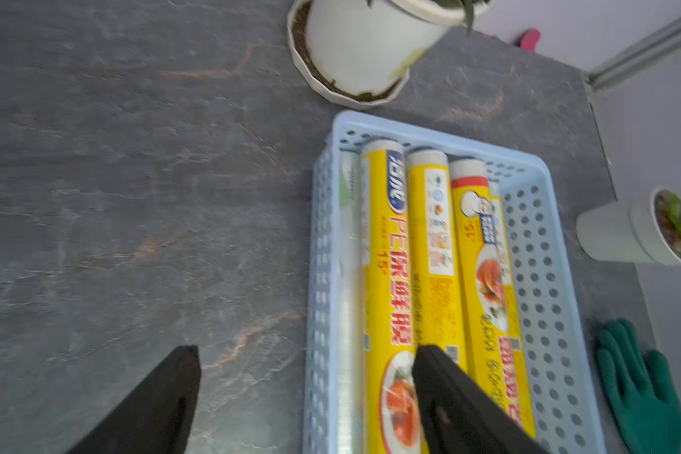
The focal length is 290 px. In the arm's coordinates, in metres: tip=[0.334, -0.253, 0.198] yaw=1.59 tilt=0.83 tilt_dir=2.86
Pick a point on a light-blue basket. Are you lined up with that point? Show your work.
Light-blue basket: at (564, 403)
Where the gripper would land, going straight down: (235, 320)
Gap right in the picture ≈ 0.300 m
Gap up in the picture ≈ -0.069 m
Picture right, in the arm's axes = (cos(yaw), sin(yaw)) = (cos(1.59), sin(1.59)) = (-0.019, 1.000)
Picture up, in the arm's axes = (-sin(yaw), cos(yaw)) = (-1.000, -0.019)
Move = gap right * picture right + gap up * picture up = 0.300 * (-0.019, 1.000) + (-0.069) * (-1.000, -0.019) = (0.063, 0.301) m
Target = tip + move = (0.334, -0.253) + (0.063, 0.301) = (0.397, 0.048) m
Length of the move = sqrt(0.063^2 + 0.301^2) = 0.308 m
Lined up (within 0.02 m)? 0.308 >= 0.02, so no
